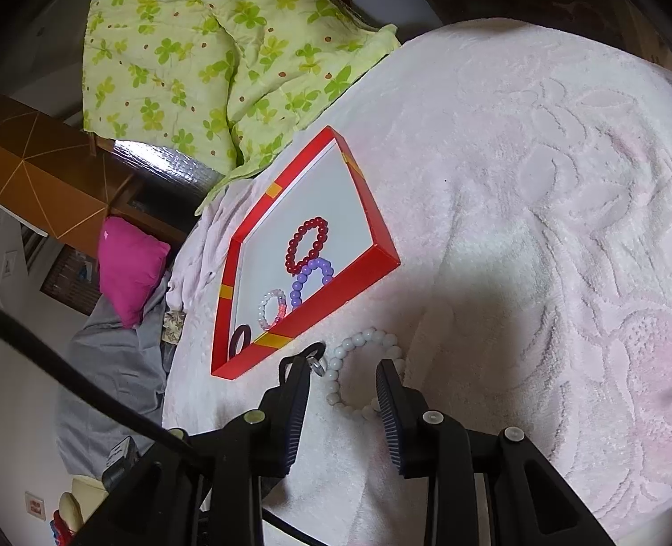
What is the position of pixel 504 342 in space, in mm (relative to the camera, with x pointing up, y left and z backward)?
(-34, -86, -118)

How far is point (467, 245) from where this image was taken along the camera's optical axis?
0.158 metres

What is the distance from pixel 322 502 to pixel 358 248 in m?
0.208

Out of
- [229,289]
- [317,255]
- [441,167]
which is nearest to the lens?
[441,167]

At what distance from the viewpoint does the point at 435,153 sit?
8.69 inches

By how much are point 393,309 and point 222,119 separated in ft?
2.866

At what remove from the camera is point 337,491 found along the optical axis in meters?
0.145

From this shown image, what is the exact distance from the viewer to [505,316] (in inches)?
4.82

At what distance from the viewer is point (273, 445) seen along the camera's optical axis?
0.219 ft

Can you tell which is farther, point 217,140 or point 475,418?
point 217,140

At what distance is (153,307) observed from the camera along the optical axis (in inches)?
31.76

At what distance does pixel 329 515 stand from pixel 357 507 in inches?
1.18

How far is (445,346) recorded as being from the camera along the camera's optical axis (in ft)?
0.462

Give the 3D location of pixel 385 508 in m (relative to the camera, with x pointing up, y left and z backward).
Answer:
(-0.141, -0.030, -0.117)

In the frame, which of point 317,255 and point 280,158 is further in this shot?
point 280,158

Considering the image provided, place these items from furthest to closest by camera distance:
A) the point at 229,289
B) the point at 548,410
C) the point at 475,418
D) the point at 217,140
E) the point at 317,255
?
the point at 217,140
the point at 229,289
the point at 317,255
the point at 475,418
the point at 548,410

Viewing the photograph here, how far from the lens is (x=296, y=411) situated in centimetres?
8.5

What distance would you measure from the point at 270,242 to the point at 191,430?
358 millimetres

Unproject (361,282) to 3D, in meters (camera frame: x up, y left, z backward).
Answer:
(-0.007, -0.019, -0.201)

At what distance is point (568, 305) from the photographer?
9.8 cm

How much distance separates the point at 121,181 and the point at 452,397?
129.6cm

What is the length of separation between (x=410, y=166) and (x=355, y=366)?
0.183m

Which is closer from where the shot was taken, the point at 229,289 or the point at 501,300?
the point at 501,300
